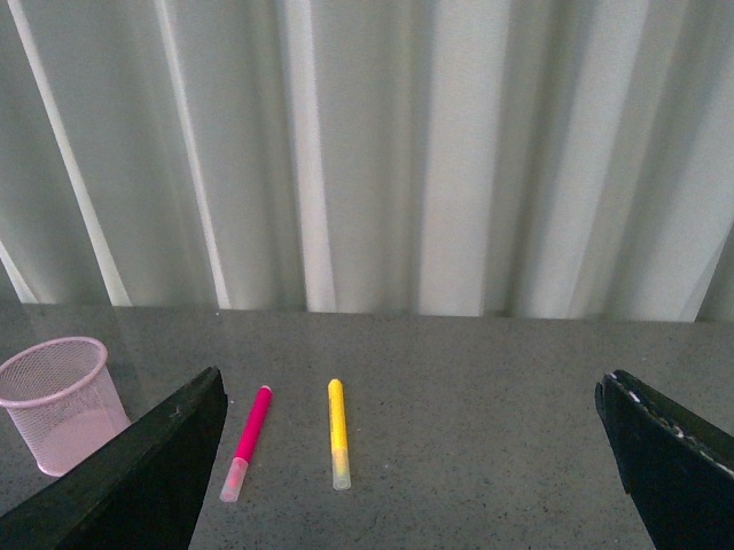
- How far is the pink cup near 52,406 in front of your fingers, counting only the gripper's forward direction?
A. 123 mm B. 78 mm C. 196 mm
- C
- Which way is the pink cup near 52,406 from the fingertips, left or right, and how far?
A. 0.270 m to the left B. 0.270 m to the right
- A
